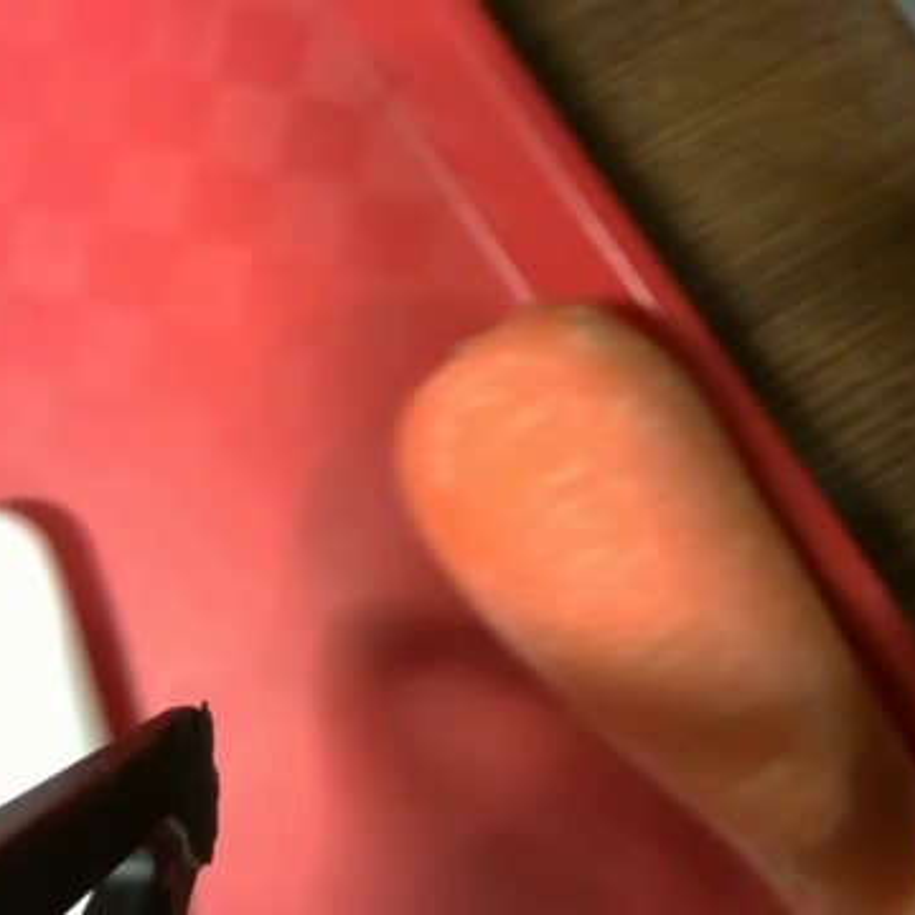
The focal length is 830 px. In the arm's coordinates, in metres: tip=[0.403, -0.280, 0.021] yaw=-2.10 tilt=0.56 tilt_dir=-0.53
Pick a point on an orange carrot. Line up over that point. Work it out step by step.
Orange carrot: at (596, 522)
Going straight down, the gripper lands at: (570, 708)
Offset right in the picture ≈ 0.003 m
Offset up in the picture ≈ 0.027 m
Picture right, in the arm's axes = (cos(yaw), sin(yaw)) = (cos(-2.10), sin(-2.10)) = (-0.505, -0.863)
Picture up, in the arm's axes = (-sin(yaw), cos(yaw)) = (0.863, -0.505)
Move = offset right · picture right + offset up · picture up = 0.003 · (-0.505, -0.863) + 0.027 · (0.863, -0.505) = (0.022, -0.016) m
Target = tip + move = (0.403, -0.280) + (0.022, -0.016) = (0.425, -0.296) m
Length of the move = √(0.022² + (-0.016)²) = 0.027 m
Lined up to begin with (within 0.02 m)? 0.027 ≥ 0.02, so no
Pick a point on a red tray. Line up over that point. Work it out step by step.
Red tray: at (156, 217)
Going straight down, the gripper lands at: (570, 708)
Offset right in the picture ≈ -0.063 m
Offset up in the picture ≈ 0.073 m
Picture right, in the arm's axes = (cos(yaw), sin(yaw)) = (cos(-2.10), sin(-2.10)) = (-0.505, -0.863)
Picture up, in the arm's axes = (-sin(yaw), cos(yaw)) = (0.863, -0.505)
Move = offset right · picture right + offset up · picture up = -0.063 · (-0.505, -0.863) + 0.073 · (0.863, -0.505) = (0.095, 0.018) m
Target = tip + move = (0.403, -0.280) + (0.095, 0.018) = (0.498, -0.262) m
Length of the move = √(0.095² + 0.018²) = 0.097 m
Lined up to begin with (within 0.02 m)? 0.097 ≥ 0.02, so no
